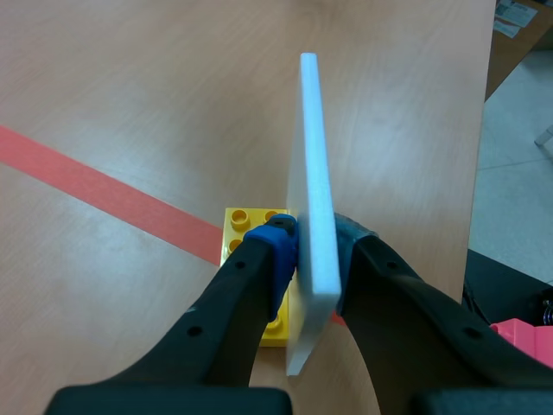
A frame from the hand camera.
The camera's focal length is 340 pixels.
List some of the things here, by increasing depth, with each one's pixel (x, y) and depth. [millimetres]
1. pink plastic block: [537, 342], 148 mm
2. yellow toy building block: [238, 221], 173 mm

